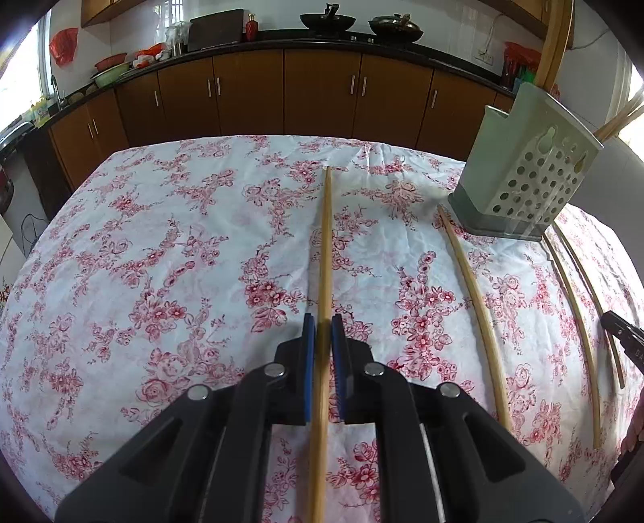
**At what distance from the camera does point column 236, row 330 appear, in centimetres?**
12.6 cm

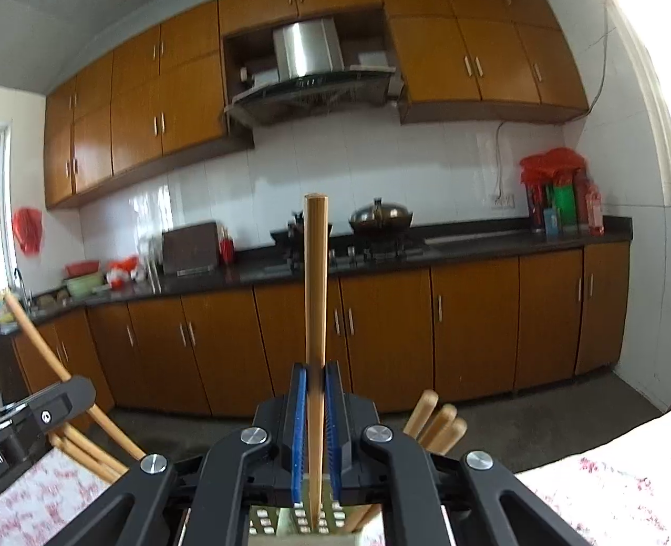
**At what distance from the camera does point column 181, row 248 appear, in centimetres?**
192.5 cm

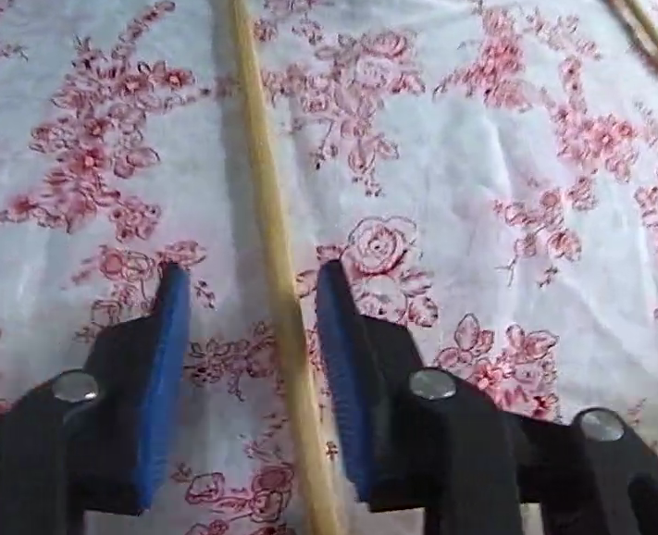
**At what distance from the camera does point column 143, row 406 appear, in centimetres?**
7.8 cm

